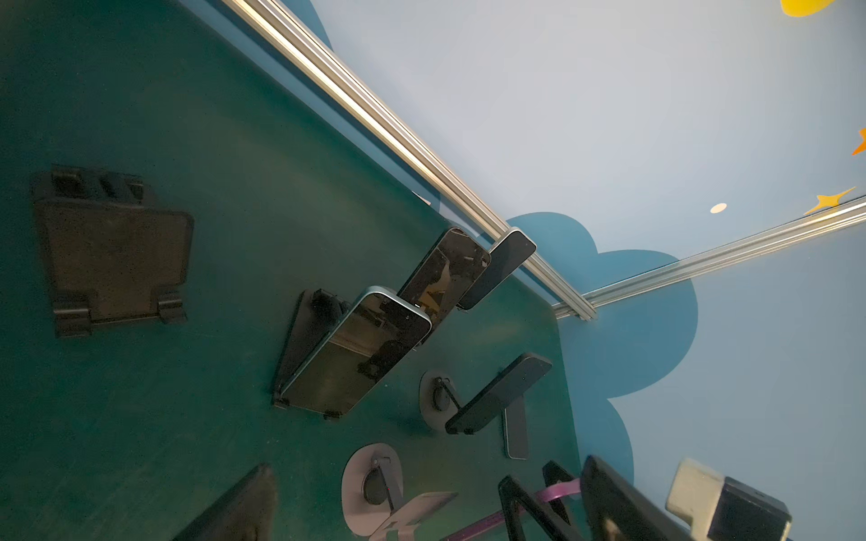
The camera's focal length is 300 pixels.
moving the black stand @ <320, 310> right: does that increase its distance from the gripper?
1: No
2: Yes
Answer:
1
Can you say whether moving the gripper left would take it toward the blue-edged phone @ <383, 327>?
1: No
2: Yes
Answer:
2
